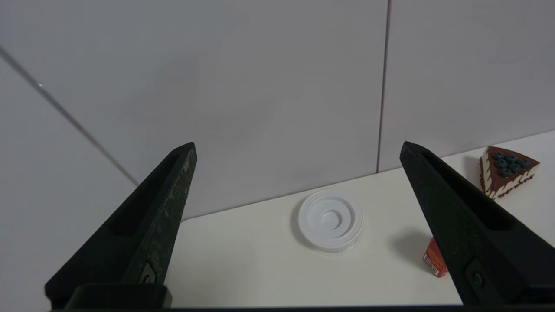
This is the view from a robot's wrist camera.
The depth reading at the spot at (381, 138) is forty-five centimetres.
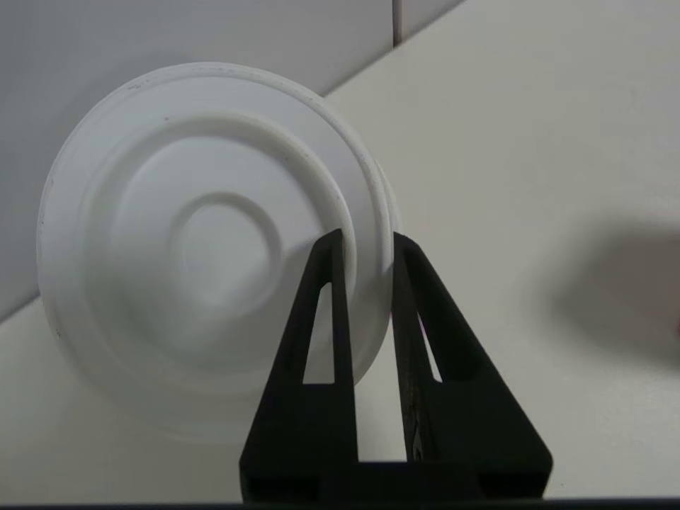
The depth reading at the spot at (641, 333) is eighteen centimetres.
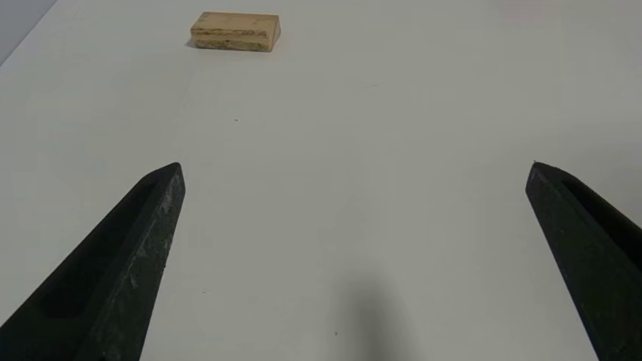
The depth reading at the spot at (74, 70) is thirty-five centimetres.
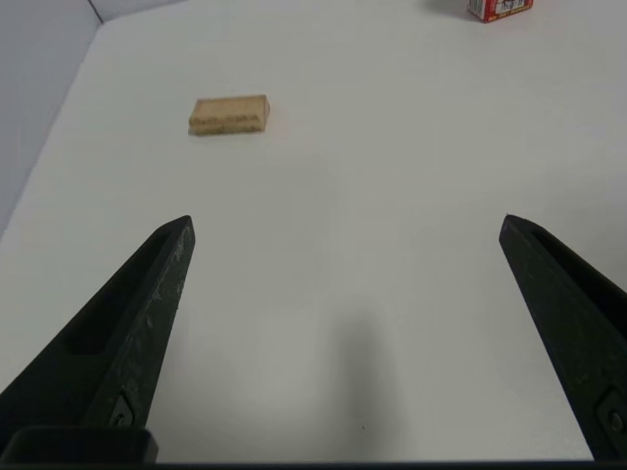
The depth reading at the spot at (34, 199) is thirty-four centimetres.
